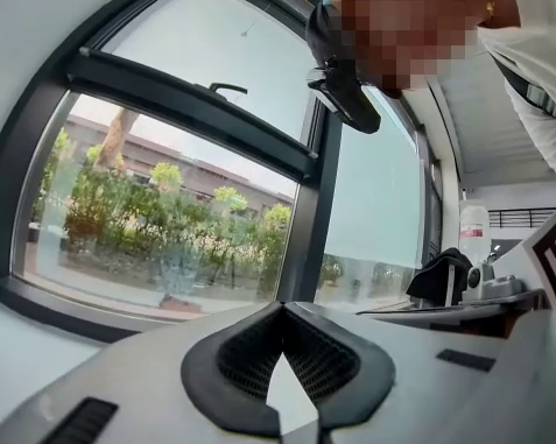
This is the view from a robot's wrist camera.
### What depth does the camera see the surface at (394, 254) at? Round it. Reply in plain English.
Close to 121cm.

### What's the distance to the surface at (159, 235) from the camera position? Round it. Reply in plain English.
Roughly 44cm from the viewpoint.

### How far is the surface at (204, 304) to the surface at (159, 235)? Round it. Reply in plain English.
Around 25cm, point to point.

